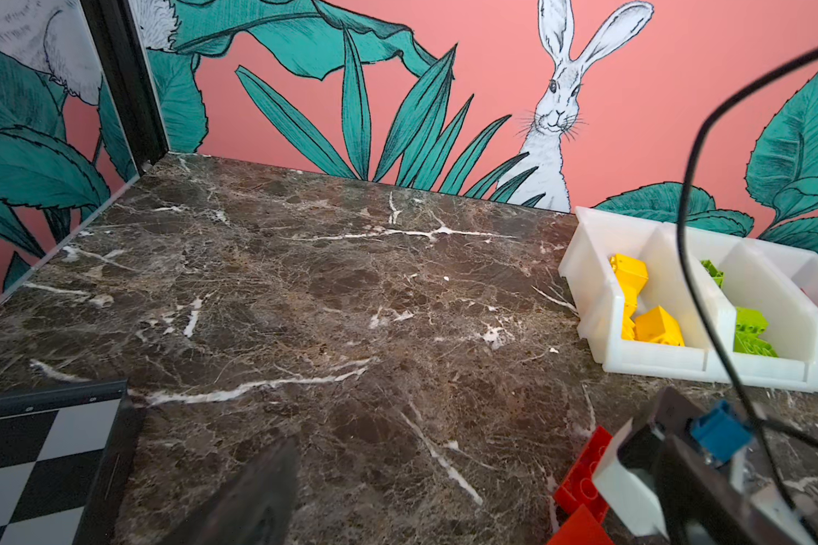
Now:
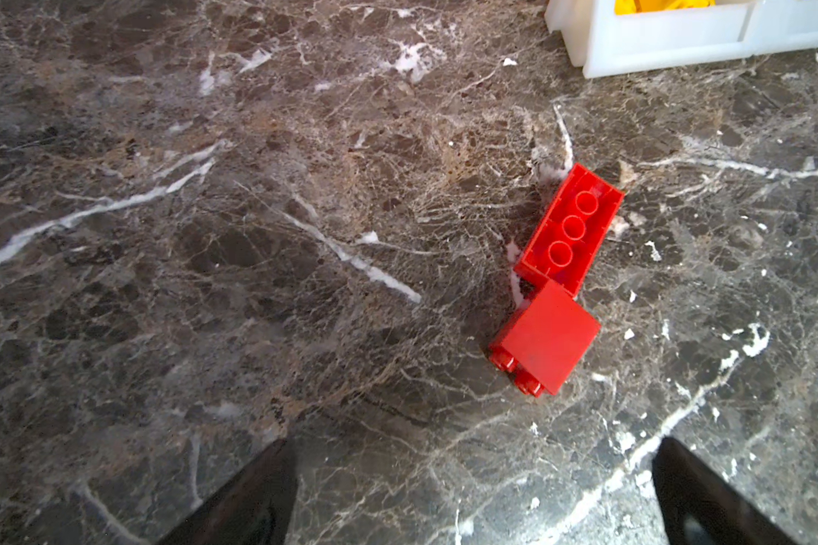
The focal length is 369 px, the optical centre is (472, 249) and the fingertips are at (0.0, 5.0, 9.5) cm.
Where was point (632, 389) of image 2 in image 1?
out of view
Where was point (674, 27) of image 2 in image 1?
[659, 353]
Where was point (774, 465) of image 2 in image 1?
out of view
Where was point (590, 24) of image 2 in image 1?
[607, 340]
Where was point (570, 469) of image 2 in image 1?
out of view
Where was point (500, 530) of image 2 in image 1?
out of view
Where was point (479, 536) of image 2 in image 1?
out of view
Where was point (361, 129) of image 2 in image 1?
[458, 370]
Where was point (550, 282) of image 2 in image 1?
[582, 506]
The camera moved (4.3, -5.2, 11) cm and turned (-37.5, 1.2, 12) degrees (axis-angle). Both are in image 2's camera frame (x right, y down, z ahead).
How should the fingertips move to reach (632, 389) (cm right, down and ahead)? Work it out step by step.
Match in image 1: out of view, so can't triangulate
Depth by eye ≈ 19.7 cm
Right of the camera ≈ 8.6 cm
Down from the camera ≈ 7.0 cm
Offset = (right, down, depth) - fingertips = (8.6, 7.0, 19.7) - (0.0, 5.0, 9.5) = (8.6, 2.0, 10.2) cm
Between the fingers? no
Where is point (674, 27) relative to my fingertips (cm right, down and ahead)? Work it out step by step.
Match in image 1: (659, 353)
Lens distortion: small, but non-square pixels can throw off triangulation
Depth by eye ≈ 21.5 cm
Right of the camera ≈ 11.8 cm
Down from the camera ≈ -12.1 cm
Offset = (right, down, depth) - fingertips = (11.8, -12.1, 21.5) - (0.0, 5.0, 9.5) = (11.8, -17.1, 12.0) cm
Between the fingers? no
